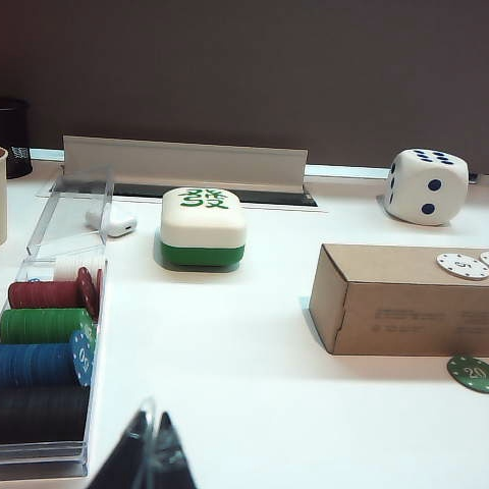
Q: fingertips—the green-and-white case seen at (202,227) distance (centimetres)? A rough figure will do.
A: Something like 35 cm.
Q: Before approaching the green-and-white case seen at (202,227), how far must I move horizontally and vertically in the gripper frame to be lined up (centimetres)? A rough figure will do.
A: Go 1 cm right and 12 cm down.
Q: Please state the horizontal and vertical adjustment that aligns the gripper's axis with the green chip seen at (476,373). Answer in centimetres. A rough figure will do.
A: It's 22 cm right and 18 cm down in the gripper's frame.
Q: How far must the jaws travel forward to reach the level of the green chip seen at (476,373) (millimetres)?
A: Roughly 202 mm.
